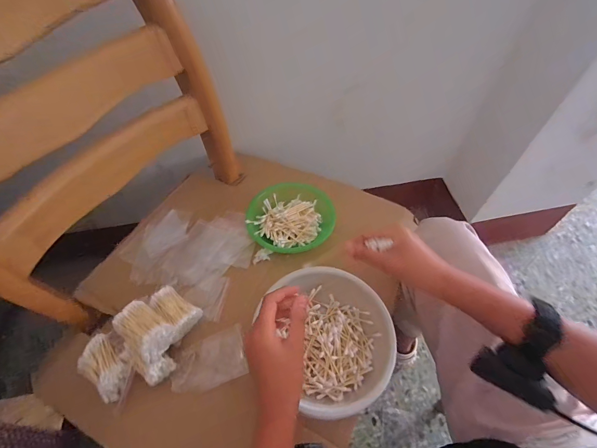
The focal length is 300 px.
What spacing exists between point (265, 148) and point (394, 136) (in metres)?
0.328

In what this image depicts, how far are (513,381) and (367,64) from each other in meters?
0.646

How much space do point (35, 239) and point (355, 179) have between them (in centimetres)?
66.4

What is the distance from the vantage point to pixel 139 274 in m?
0.523

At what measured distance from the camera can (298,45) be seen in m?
0.738

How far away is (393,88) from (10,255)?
2.413ft

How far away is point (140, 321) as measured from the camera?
0.420 m

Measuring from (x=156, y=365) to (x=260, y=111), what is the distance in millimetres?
627

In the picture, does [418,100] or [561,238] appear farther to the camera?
[561,238]

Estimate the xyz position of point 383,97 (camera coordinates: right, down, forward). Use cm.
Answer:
(19.2, -28.8, 70.5)

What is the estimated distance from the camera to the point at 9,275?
0.376 meters

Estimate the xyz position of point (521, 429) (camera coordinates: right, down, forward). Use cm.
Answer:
(29.3, 27.0, 40.3)

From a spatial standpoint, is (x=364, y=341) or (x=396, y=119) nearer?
(x=364, y=341)

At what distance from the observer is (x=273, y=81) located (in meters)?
0.774

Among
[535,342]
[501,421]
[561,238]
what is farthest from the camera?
[561,238]

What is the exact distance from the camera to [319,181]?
2.341 feet

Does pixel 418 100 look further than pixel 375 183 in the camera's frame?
No

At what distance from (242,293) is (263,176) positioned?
0.290 m

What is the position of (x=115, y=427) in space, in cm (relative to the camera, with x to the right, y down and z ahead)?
(-31.3, 34.7, 50.6)

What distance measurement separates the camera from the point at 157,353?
413mm

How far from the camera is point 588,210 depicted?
1.132 m

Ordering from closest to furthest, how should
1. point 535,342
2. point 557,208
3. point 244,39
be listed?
point 535,342 < point 244,39 < point 557,208

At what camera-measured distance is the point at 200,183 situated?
2.157ft
